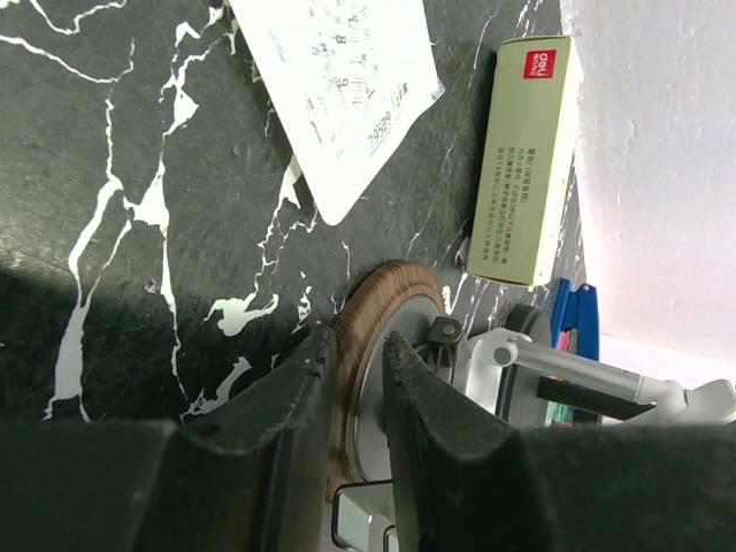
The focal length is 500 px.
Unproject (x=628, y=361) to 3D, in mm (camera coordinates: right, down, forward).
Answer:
(463, 152, 881)

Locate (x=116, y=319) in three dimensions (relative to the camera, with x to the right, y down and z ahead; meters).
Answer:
(-0.047, 0.008, 0.092)

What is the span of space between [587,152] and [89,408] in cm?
48.1

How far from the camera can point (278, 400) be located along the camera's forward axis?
0.296 ft

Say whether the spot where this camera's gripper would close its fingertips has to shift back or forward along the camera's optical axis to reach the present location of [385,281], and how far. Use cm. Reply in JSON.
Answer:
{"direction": "forward", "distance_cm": 2.3}

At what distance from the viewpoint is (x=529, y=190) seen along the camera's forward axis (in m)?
0.224

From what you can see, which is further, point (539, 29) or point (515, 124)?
point (539, 29)

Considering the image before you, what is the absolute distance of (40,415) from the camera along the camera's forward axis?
8.3 centimetres

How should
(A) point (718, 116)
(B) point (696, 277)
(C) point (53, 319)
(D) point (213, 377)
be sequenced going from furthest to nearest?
1. (B) point (696, 277)
2. (A) point (718, 116)
3. (D) point (213, 377)
4. (C) point (53, 319)

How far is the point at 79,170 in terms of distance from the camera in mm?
82

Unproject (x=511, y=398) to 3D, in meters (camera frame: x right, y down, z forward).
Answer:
(0.092, 0.078, 0.318)

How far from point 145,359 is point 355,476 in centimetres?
9.8

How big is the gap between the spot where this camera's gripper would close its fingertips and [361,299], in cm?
1.8

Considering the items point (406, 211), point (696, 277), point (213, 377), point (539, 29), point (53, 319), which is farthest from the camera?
point (696, 277)

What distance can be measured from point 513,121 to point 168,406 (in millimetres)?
190

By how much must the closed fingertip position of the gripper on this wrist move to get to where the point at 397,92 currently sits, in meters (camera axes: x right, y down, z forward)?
(0.013, -0.076, 0.006)

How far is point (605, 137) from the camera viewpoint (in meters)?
0.446

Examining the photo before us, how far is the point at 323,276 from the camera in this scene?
0.146 m

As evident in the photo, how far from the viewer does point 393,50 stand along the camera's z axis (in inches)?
5.92

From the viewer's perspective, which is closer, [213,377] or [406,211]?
[213,377]

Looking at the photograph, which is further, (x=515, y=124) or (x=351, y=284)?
(x=515, y=124)

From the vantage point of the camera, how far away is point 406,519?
8.6cm

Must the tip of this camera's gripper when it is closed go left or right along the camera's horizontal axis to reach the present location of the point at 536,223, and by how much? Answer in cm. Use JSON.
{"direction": "right", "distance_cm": 7.9}

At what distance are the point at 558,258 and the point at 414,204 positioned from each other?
31.9 cm

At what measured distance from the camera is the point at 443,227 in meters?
0.218

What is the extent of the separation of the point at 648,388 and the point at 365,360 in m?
0.154
